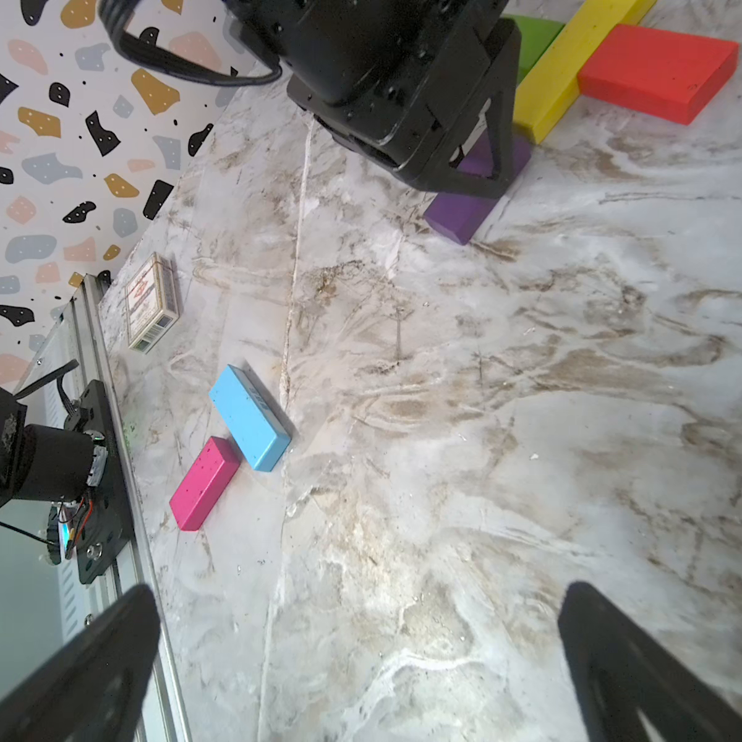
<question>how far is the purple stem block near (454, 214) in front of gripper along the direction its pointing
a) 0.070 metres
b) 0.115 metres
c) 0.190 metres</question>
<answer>c)</answer>
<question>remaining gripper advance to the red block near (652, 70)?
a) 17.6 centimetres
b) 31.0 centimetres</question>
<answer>a)</answer>
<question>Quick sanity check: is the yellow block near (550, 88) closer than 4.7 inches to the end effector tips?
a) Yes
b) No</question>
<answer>b)</answer>
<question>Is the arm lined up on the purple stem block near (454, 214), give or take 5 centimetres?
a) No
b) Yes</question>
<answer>a)</answer>
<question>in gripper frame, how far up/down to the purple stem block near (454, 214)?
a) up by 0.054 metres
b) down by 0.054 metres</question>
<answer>a)</answer>
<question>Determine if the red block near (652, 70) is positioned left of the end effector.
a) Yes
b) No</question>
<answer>b)</answer>
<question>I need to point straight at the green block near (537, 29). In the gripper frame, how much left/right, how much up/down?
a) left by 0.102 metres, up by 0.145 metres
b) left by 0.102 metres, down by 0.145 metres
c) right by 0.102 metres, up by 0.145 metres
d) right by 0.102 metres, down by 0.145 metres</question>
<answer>c)</answer>
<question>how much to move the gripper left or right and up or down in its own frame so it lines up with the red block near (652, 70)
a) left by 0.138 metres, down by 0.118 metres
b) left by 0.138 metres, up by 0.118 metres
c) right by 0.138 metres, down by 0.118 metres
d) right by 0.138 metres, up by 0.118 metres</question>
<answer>d)</answer>
